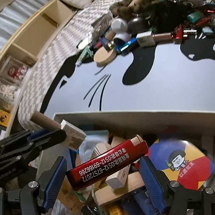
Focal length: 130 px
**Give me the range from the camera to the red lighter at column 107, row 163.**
Roughly 10.6 cm

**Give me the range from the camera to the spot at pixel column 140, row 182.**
Roughly 15.4 cm

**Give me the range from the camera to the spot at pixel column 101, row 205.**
Roughly 15.9 cm

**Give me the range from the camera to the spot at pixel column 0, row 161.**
Roughly 11.2 cm

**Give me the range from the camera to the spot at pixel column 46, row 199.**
Roughly 5.7 cm

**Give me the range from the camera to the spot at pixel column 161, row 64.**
Roughly 22.5 cm

